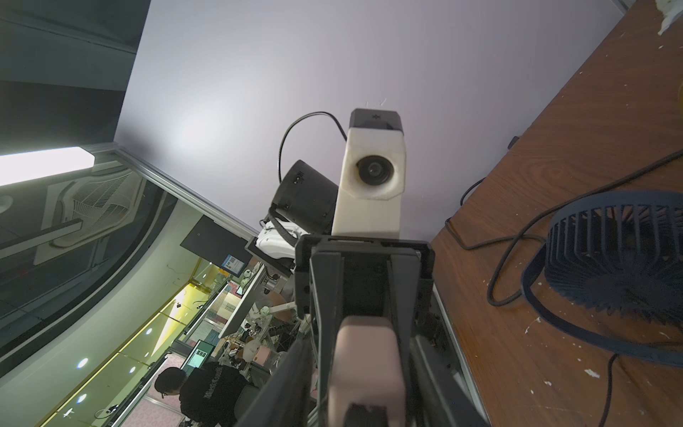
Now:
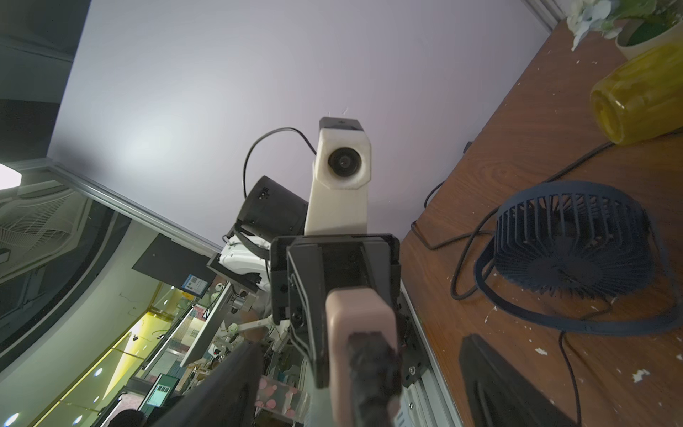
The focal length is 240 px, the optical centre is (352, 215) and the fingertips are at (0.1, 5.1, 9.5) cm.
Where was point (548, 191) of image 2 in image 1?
[619, 200]
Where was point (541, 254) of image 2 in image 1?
[605, 270]
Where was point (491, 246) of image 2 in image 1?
[542, 255]
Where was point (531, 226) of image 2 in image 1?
[596, 238]
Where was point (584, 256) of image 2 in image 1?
[662, 277]
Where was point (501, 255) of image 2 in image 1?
[555, 267]
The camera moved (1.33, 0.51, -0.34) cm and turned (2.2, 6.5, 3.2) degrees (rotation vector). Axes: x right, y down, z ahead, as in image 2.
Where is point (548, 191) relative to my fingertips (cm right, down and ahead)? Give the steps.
Match in image 1: (619, 200)
Lens distortion: small, but non-square pixels can throw off triangulation
Depth ≈ 23.6 cm
Right of the camera ≈ 19.3 cm
Down from the camera ≈ -2.2 cm
Offset = (right, down, depth) − fingertips = (19.3, -2.2, 23.6) − (0.1, 5.1, 9.5) = (19.2, -7.3, 14.1) cm
Would closing now pinch that exact spot? no
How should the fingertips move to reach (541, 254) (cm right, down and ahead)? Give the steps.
Match in image 1: (605, 270)
Lens distortion: small
Without the rotation = (605, 270) rotated by (-2.2, -6.5, -3.2) degrees = (558, 261)
Shift in x = 558 − 541 = 17 px
Pixels from centre = 558 − 352 = 206 px
Depth = (focal length × move right − pixels from centre × move ahead) / shift = (240 × 1.33 − 206 × (-0.34)) / 17 = (319.2 − (-70.04)) / 17 = 389.24 / 17 = 22.9 cm
Right of the camera = (x − centre x) × depth / focal length = (541 − 352) × 22.9 / 240 = 18.0 cm
Down from the camera = (y − centre y) × depth / focal length = (254 − 215) × 22.9 / 240 = 3.7 cm
Offset = (right, down, depth) − fingertips = (18.0, 3.7, 22.9) − (0.1, 5.1, 9.5) = (17.9, -1.4, 13.4) cm
Would closing now pinch that exact spot? no
